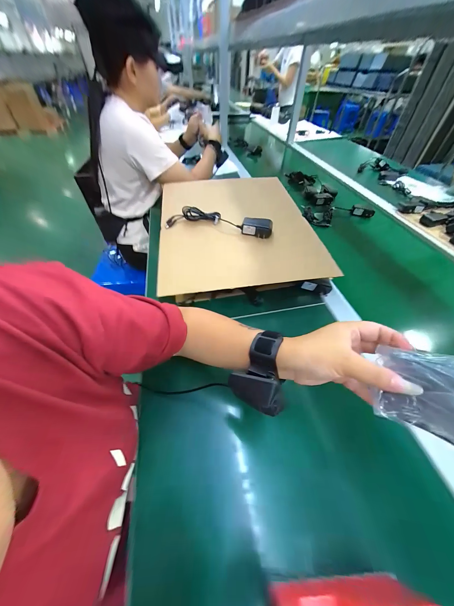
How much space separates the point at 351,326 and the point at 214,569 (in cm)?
30.7

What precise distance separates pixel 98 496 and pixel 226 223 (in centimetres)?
51.6

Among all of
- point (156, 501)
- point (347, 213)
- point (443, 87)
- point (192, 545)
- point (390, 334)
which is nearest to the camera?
point (390, 334)

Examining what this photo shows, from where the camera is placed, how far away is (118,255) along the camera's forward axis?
963mm

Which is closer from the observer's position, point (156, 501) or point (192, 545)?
point (192, 545)

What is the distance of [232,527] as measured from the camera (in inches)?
10.32

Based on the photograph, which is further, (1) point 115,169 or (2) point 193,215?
(1) point 115,169

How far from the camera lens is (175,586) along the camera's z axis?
222 mm

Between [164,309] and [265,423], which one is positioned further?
[265,423]

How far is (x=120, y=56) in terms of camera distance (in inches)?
22.36

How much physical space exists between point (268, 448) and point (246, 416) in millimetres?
53

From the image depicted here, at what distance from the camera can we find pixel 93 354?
8.05 inches

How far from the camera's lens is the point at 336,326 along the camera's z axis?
23.6 centimetres

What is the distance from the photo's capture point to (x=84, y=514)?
0.588 feet

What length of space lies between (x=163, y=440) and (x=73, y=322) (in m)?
0.242

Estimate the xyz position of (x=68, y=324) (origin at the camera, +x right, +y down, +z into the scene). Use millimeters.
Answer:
(-135, 18, 179)

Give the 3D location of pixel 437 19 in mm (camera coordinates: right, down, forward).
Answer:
(584, -787, 586)

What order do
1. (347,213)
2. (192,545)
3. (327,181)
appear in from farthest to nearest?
(327,181) > (347,213) > (192,545)

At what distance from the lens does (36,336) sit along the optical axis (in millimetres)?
162

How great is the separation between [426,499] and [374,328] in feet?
0.726

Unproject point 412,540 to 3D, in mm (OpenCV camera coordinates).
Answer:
(203, 259, 230)

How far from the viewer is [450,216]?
680 millimetres

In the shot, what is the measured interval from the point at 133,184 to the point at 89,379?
0.742 meters
